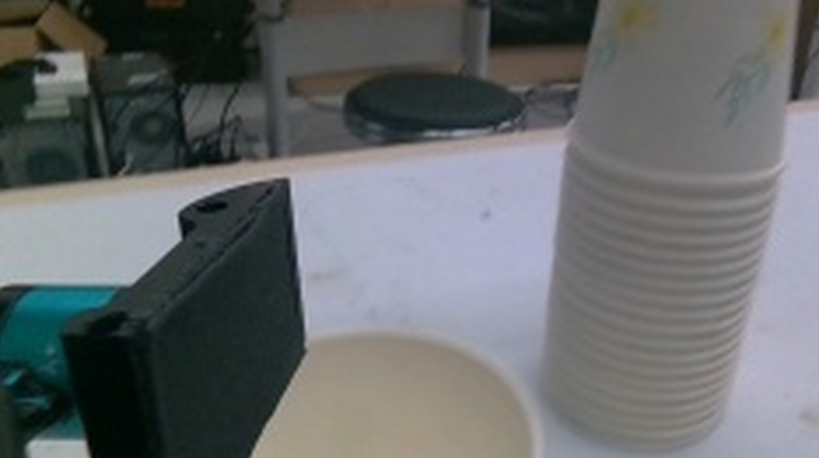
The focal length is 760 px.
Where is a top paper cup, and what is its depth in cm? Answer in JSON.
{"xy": [684, 96], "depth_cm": 21.6}
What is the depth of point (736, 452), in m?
0.269
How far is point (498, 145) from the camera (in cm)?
52.8
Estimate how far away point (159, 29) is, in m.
2.565
